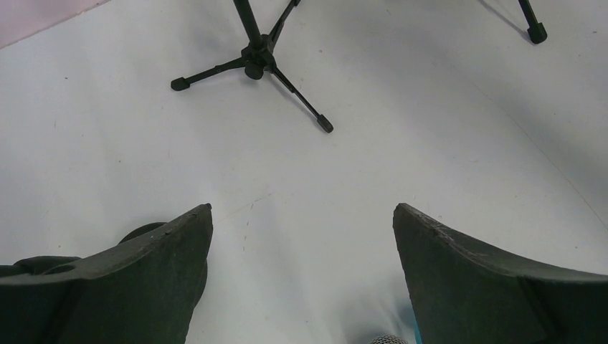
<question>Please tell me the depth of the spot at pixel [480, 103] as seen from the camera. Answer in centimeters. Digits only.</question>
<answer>34.8</answer>
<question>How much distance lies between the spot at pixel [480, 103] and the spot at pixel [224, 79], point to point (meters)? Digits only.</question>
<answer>0.309</answer>
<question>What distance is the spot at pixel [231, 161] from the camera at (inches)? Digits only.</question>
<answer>14.2</answer>
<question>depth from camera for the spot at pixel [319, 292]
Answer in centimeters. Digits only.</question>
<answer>30.6</answer>
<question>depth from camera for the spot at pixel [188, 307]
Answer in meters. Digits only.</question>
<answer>0.118</answer>
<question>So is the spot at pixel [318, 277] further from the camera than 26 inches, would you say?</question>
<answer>No.</answer>
